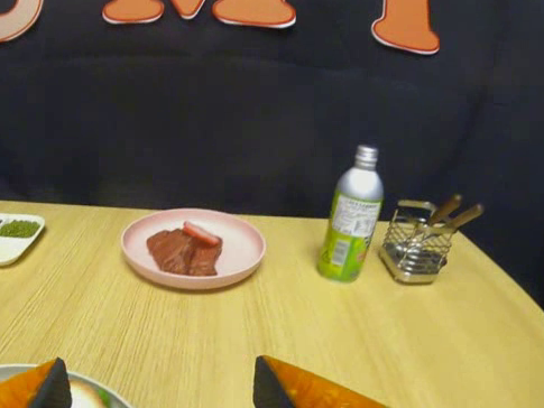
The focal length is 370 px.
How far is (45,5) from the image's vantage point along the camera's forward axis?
1.788ft

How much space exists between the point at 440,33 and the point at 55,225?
0.860 m

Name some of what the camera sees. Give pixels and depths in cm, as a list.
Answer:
- pink plate (242,249): 53.1 cm
- green bottle (353,215): 46.1 cm
- wooden table (389,348): 36.6 cm

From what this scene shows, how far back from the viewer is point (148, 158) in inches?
28.12

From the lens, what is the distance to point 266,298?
435 mm

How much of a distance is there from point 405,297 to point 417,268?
0.178 ft

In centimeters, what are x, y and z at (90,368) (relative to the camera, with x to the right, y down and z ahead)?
(-15.6, 17.5, 27.4)

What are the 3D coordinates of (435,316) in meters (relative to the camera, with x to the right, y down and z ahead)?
(0.225, 0.158, 0.427)

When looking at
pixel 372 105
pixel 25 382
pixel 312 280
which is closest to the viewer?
pixel 25 382

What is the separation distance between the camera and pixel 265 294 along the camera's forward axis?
445 mm

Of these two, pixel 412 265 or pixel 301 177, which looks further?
pixel 301 177

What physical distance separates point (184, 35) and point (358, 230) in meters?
0.498

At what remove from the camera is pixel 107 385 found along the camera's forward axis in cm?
26.0

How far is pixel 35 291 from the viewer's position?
35.7 cm

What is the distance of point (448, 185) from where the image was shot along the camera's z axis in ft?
2.554

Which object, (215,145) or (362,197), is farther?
(215,145)

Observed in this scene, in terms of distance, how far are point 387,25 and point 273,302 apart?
614 mm

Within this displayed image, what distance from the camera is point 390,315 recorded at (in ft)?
1.397
